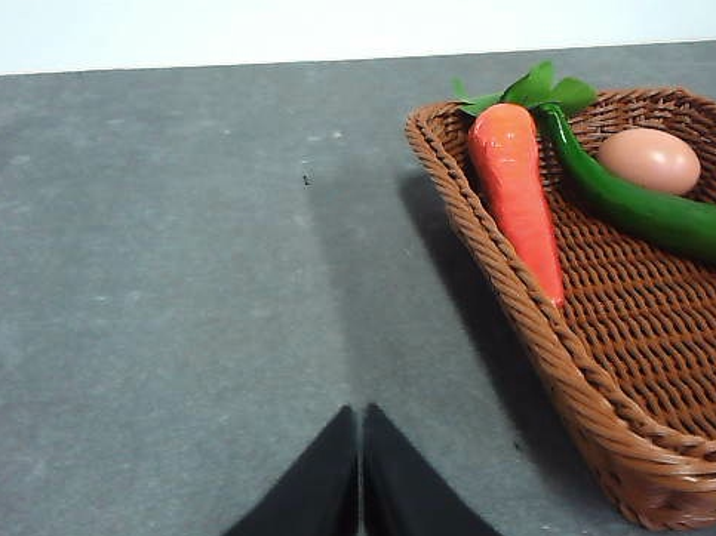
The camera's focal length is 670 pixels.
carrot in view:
yep
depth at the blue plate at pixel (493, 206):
not in view
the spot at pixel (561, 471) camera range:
264 millimeters
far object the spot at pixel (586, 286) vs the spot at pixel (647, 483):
the spot at pixel (586, 286)
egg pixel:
(647, 159)
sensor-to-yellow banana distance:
not in frame
